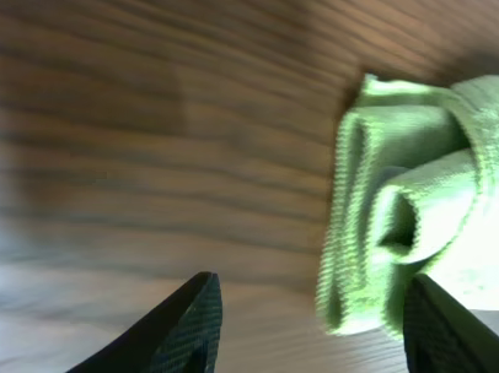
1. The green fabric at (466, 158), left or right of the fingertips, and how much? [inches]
right 2.4 inches
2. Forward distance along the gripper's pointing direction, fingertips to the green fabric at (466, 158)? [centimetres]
6.7 centimetres
